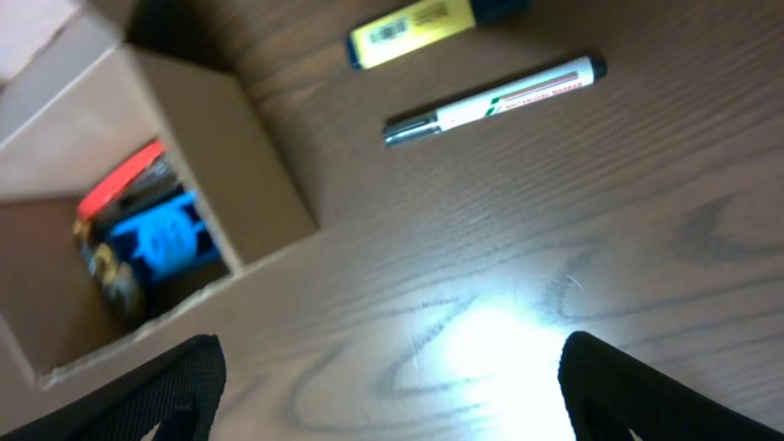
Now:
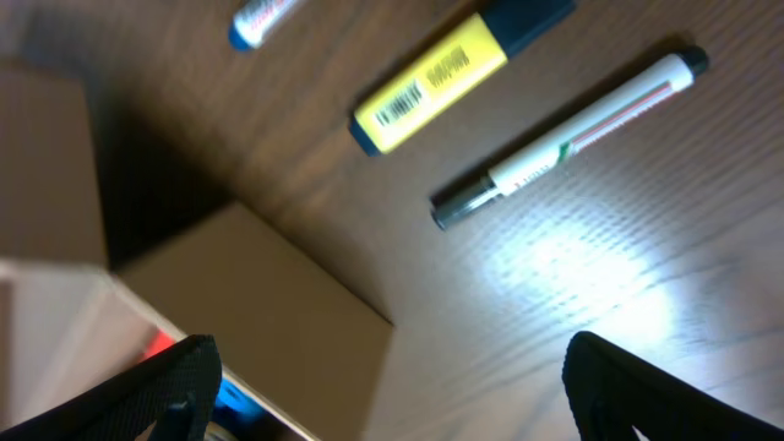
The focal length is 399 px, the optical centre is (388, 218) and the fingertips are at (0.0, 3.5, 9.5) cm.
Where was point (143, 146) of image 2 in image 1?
[181, 9]
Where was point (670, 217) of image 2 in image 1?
[560, 192]
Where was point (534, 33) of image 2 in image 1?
[497, 8]
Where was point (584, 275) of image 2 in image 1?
[484, 225]
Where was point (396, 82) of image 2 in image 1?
[390, 15]
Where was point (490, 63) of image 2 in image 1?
[463, 21]
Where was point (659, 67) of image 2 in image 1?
[574, 62]
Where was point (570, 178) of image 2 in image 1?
[496, 137]
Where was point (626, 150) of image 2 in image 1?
[541, 126]
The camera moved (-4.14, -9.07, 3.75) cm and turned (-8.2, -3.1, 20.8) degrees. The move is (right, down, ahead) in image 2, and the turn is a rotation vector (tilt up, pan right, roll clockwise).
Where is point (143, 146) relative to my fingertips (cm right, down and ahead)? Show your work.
Match in image 1: (181, 9)
Lens distortion: small
With the camera's turn undone = (181, 9) rotated by (8.2, 3.1, -20.8) degrees = (120, 30)
Parallax in y = 30 - 146 = -116 px
Pixels from centre = 30 - 218 = -188 px
Depth = (focal length * move down - pixels from centre * move ahead) / parallax = (399 * (-9.07) - (-188) * 3.75) / (-116) = (-3618.93 - (-705)) / (-116) = -2913.93 / (-116) = 25.1 cm
Right of the camera = (x - centre x) * depth / focal length = (143 - 388) * 25.1 / 399 = -15.4 cm
Down from the camera = (y - centre y) * depth / focal length = (146 - 218) * 25.1 / 399 = -4.5 cm
Offset = (right, down, depth) - fingertips = (-15.4, -4.5, 25.1) - (0.0, 3.5, 9.5) = (-15.4, -8.0, 15.6) cm
Would the fingertips close on that exact spot? no
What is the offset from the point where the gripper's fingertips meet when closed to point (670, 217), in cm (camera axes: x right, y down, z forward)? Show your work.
Match in image 1: (560, 192)
Lens distortion: small
With the camera's turn undone = (560, 192) rotated by (8.2, 3.1, -20.8) degrees = (559, 66)
Parallax in y = 66 - 217 = -151 px
Pixels from centre = 66 - 218 = -152 px
Depth = (focal length * move down - pixels from centre * move ahead) / parallax = (399 * (-9.07) - (-152) * 3.75) / (-151) = (-3618.93 - (-570)) / (-151) = -3048.93 / (-151) = 20.2 cm
Right of the camera: about 14.5 cm
Down from the camera: about -0.1 cm
Offset = (right, down, depth) - fingertips = (14.5, -0.1, 20.2) - (0.0, 3.5, 9.5) = (14.5, -3.6, 10.7) cm
Would the fingertips close on that exact spot? no
